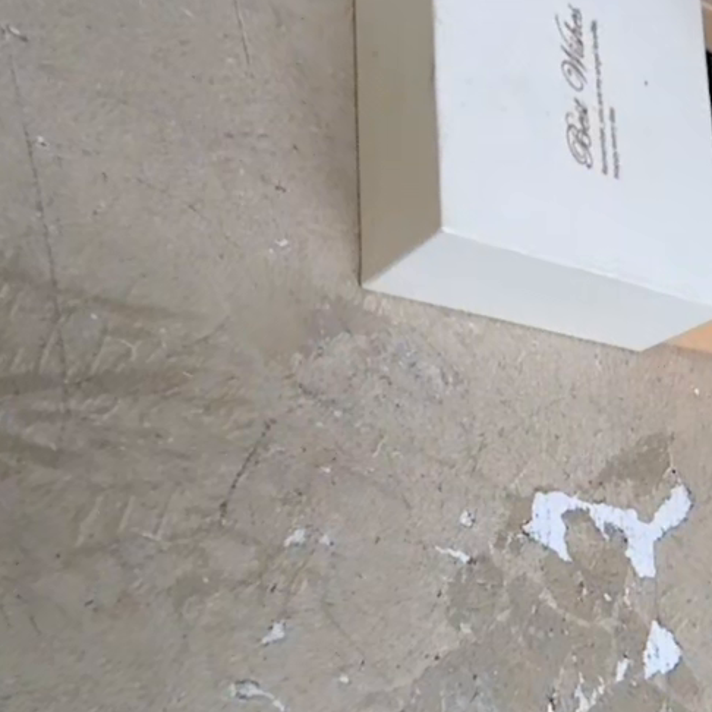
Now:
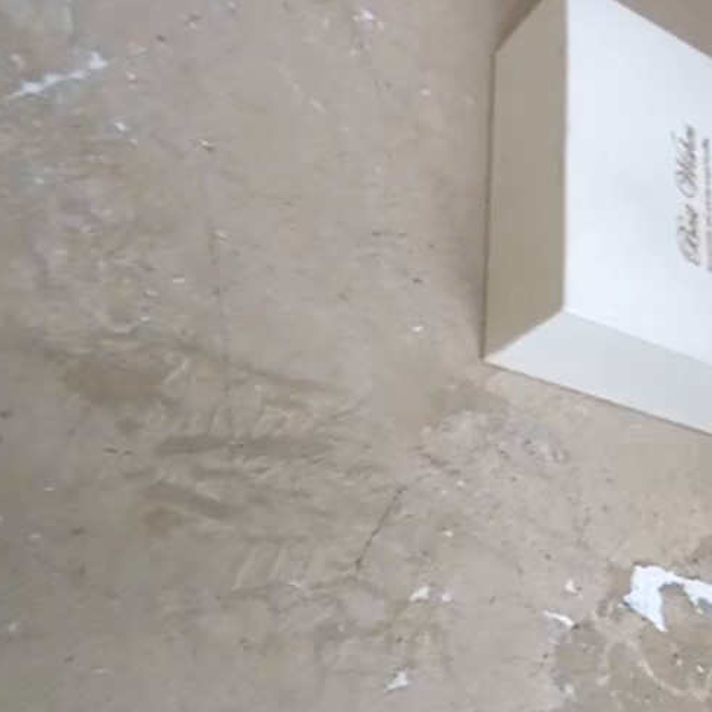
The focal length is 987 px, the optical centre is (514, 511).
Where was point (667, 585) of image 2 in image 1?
[570, 511]
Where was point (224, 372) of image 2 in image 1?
[53, 300]
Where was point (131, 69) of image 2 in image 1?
out of view
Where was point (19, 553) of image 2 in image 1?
out of view
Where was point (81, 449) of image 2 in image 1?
out of view
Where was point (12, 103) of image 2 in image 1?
out of view
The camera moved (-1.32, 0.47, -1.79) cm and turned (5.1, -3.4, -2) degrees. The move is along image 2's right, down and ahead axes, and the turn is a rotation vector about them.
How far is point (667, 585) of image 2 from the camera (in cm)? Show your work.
In image 1: (570, 511)
Lens distortion: small
With the camera's turn undone = (570, 511) rotated by (-5.1, 3.4, 2) degrees = (628, 602)
Parallax in x = 628 - 667 = -39 px
Pixels from centre = 628 - 514 = 114 px
Depth = (focal length * move right - pixels from centre * move ahead) / parallax = (987 * (-1.32) - 114 * (-1.79)) / (-39) = (-1302.84 - (-204.06)) / (-39) = -1098.78 / (-39) = 28.2 cm
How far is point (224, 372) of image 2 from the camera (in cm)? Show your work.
In image 1: (53, 300)
Lens distortion: small, but non-square pixels can throw off triangulation
Estimated depth: about 21.7 cm
